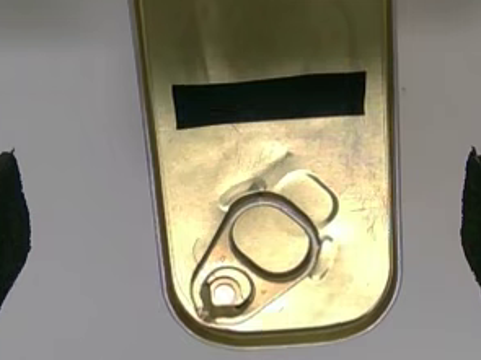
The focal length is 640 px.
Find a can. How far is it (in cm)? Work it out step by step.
Position in the image: (264, 15)
Edges: (146, 134), (394, 119)
Size in pixels = √((394 − 146)² + (134 − 119)²) = 248 px
True size ≈ 5.7 cm
Depth = focal length × true size / size in pixels = 640 × 5.7 / 248 = 14.7 cm
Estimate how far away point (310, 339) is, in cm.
15.7
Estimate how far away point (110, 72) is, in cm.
18.6
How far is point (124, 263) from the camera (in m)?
0.200
